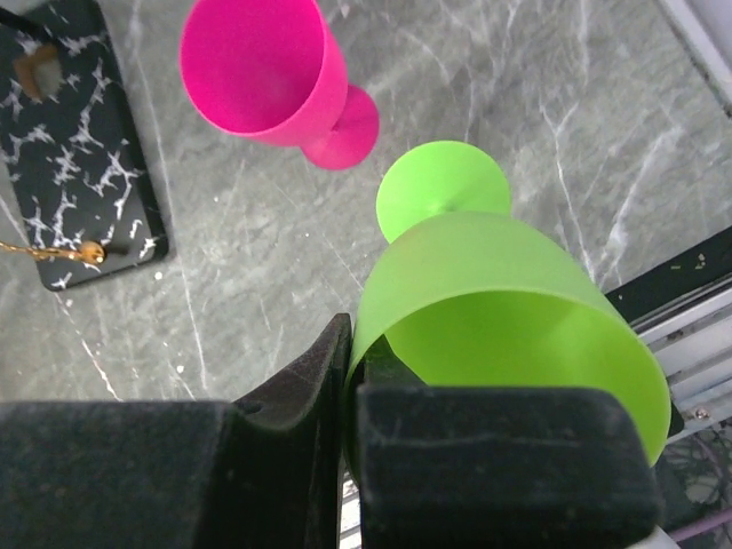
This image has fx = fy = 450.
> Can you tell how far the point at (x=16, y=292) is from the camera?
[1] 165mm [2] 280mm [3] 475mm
[3] 475mm
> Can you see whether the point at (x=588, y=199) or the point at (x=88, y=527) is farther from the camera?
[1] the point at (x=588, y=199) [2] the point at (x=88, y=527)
[1] the point at (x=588, y=199)
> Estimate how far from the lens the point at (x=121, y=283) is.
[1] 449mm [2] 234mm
[1] 449mm
